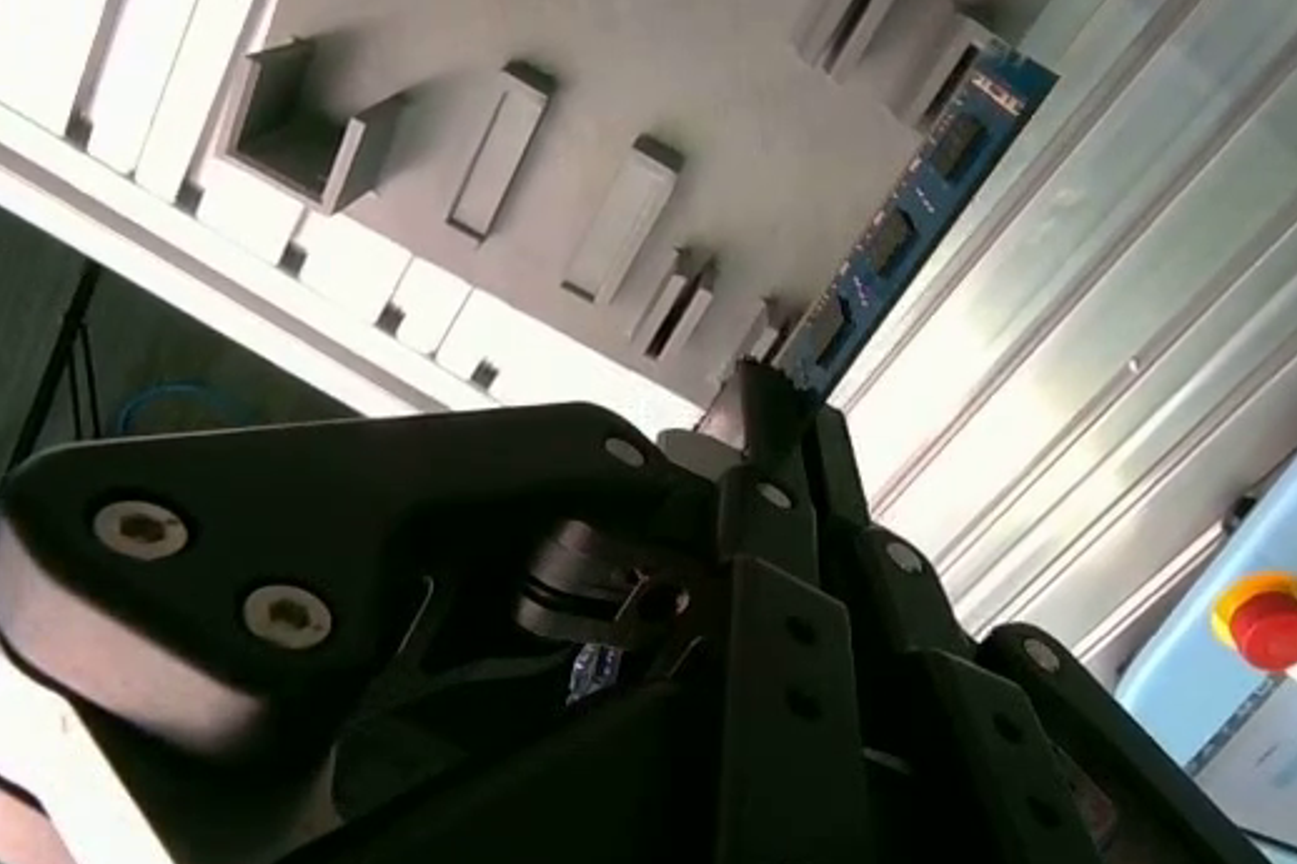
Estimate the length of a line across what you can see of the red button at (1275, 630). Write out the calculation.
True span ≈ 2.8 cm
Edge pixels: (1258, 597), (1292, 664)
Span in pixels = √((1292 − 1258)² + (664 − 597)²) = 75 px
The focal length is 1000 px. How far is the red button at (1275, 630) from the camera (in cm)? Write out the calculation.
Distance = focal length × true span ÷ span in pixels = 1000 × 2.8 ÷ 75 = 37.3 cm
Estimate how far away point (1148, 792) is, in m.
0.11
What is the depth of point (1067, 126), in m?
0.32
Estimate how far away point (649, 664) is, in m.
0.11
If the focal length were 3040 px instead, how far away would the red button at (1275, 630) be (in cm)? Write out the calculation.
Distance = focal length × true span ÷ span in pixels = 3040 × 2.8 ÷ 75 = 113.5 cm
